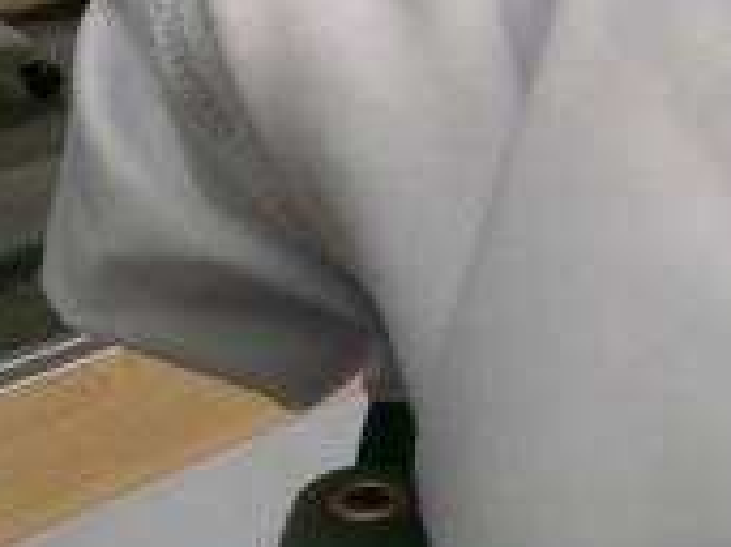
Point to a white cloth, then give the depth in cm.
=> (574, 279), 6.9 centimeters
